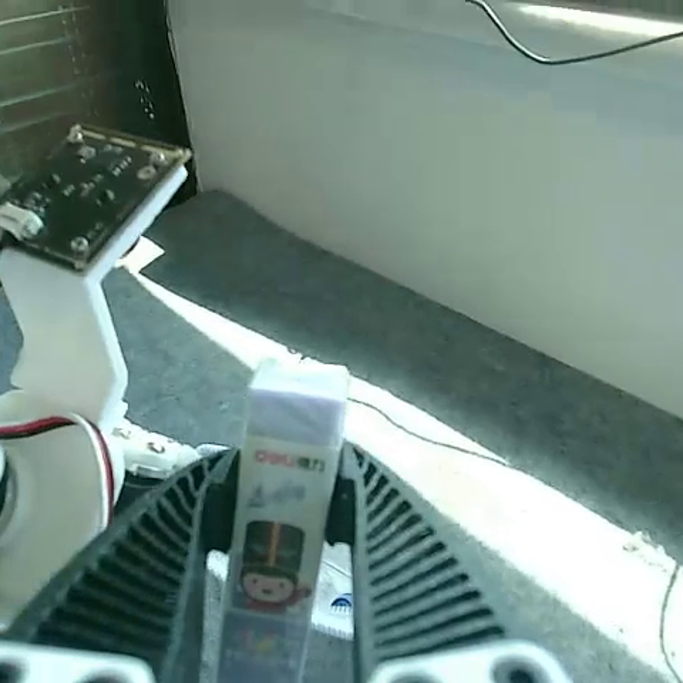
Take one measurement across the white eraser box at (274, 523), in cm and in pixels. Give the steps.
Physical span ≈ 1.7 cm
Edges: (233, 519), (325, 529)
Span in pixels = sqrt((325 - 233)^2 + (529 - 519)^2) = 93 px
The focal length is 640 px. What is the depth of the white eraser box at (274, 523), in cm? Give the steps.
Distance from the camera = focal length * physical span / span in pixels = 640 * 1.7 / 93 = 11.7 cm
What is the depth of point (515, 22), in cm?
38.1
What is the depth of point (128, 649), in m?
0.079
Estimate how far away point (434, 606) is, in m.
0.086
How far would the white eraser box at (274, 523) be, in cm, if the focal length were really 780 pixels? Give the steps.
Distance from the camera = focal length * physical span / span in pixels = 780 * 1.7 / 93 = 14.3 cm
